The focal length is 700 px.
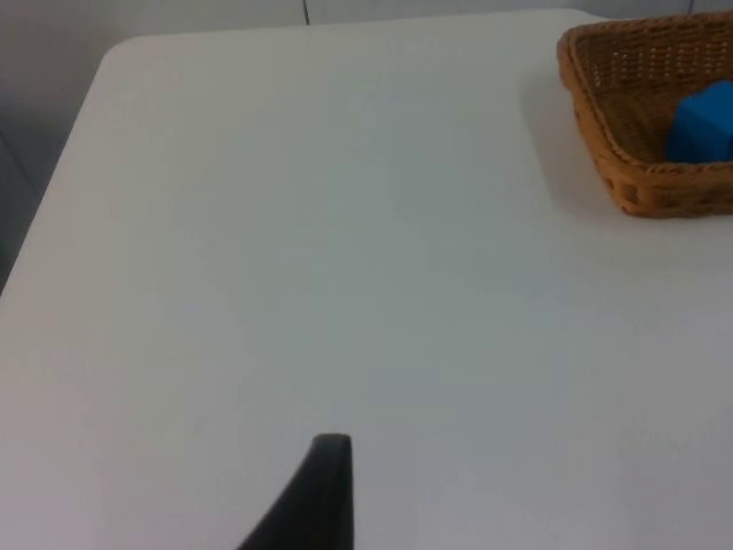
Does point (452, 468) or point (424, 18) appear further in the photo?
point (424, 18)

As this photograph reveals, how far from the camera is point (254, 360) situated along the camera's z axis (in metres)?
0.47

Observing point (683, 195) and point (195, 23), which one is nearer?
point (683, 195)

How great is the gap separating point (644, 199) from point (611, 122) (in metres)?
0.11

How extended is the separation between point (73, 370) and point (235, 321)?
0.11 m

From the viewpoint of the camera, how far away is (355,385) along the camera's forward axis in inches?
18.02

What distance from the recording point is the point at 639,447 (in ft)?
1.37

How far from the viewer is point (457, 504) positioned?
0.40m

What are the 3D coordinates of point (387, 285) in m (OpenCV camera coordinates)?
(0.012, -0.001, 0.509)

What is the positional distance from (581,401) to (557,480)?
0.06 meters

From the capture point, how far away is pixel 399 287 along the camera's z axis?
1.666 feet

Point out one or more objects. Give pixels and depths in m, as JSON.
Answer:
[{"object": "basket", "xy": [641, 189], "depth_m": 0.491}, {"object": "blue cube", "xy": [701, 127], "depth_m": 0.510}]

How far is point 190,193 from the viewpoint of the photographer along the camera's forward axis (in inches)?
23.12

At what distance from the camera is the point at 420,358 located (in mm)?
468

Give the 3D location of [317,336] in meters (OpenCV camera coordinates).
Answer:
(-0.037, 0.034, 0.484)

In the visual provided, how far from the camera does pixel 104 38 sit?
2.445 feet

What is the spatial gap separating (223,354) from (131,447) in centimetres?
8.3

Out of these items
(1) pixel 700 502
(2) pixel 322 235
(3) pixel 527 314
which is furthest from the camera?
(2) pixel 322 235
